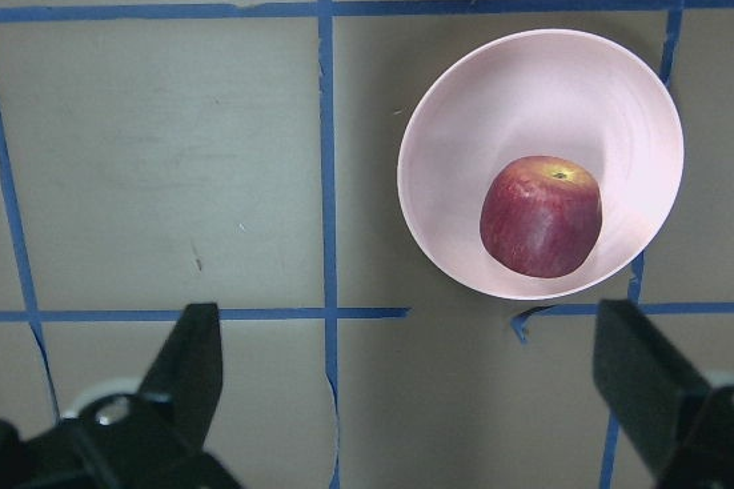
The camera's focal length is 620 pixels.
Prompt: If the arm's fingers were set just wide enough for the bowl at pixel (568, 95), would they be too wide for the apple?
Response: yes

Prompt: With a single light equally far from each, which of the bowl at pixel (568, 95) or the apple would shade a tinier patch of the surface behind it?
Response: the apple

